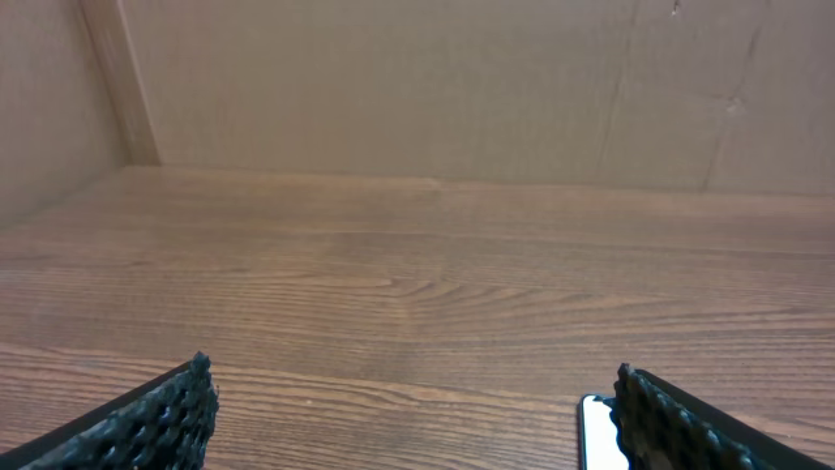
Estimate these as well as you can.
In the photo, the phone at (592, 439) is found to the right of the gripper.
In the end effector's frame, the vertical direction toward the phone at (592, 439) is down.
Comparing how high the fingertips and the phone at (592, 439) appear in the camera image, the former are higher.
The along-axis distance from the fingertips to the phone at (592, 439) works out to 10.6 cm.
